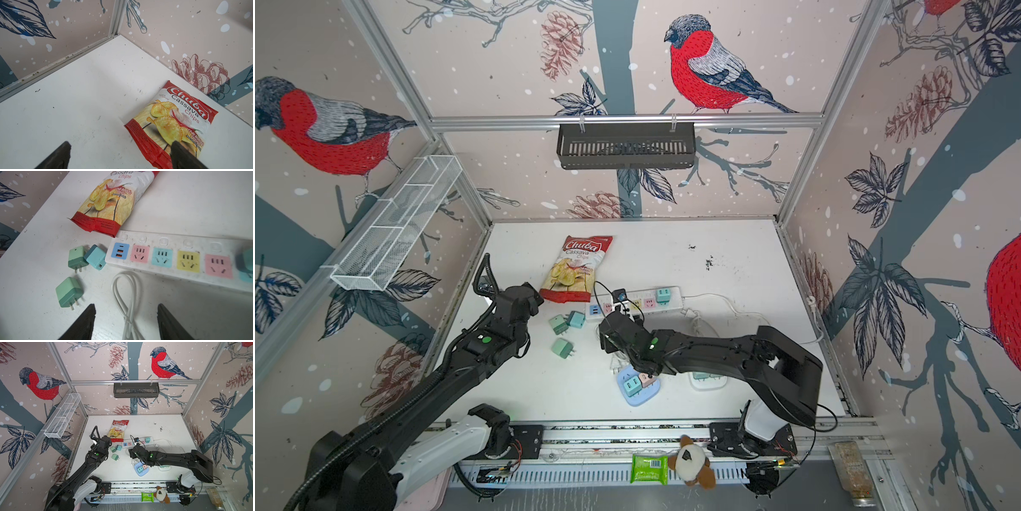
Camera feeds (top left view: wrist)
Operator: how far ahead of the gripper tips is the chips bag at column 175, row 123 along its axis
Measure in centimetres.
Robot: 13.5 centimetres
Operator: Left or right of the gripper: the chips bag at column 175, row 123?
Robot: Right
